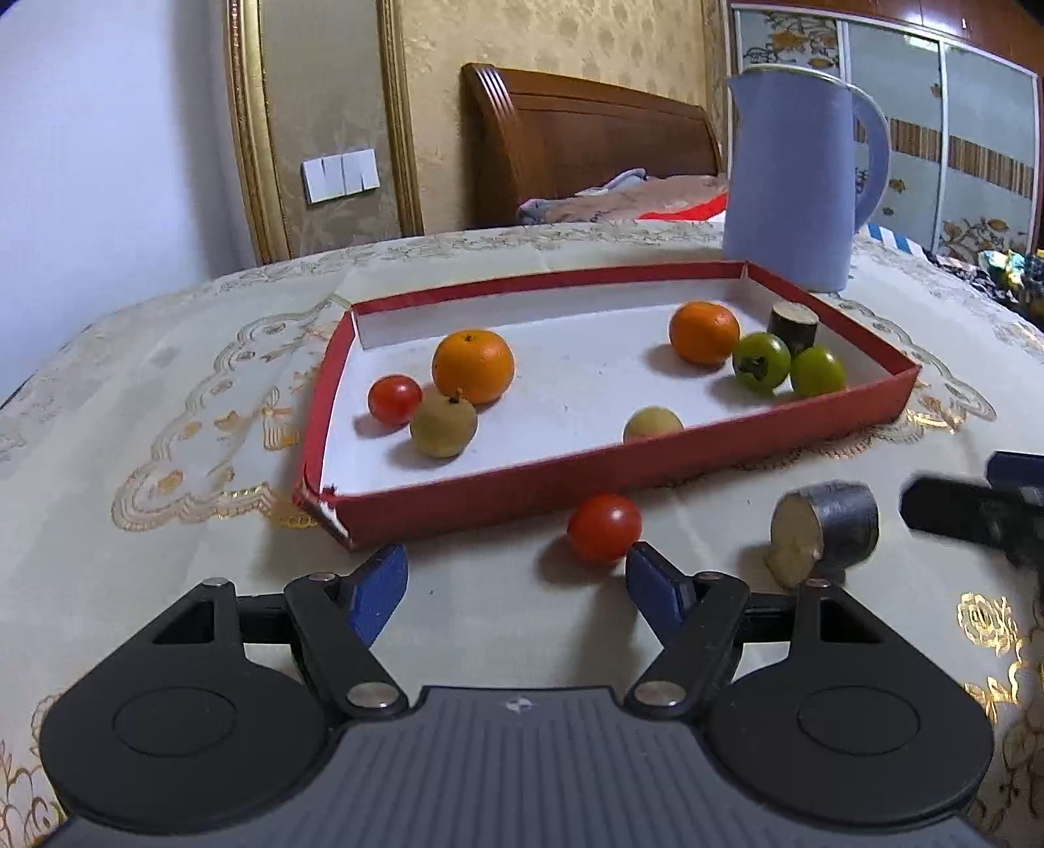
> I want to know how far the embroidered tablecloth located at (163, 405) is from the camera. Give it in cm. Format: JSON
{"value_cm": 28.9}
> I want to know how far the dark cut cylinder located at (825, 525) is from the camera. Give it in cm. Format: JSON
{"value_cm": 13.5}
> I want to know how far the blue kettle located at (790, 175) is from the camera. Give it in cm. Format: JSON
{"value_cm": 36.9}
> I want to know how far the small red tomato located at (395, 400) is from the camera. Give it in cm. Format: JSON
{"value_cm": 23.4}
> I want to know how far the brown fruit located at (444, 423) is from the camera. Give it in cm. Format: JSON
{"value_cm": 21.2}
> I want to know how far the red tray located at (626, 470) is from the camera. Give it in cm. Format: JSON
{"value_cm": 18.2}
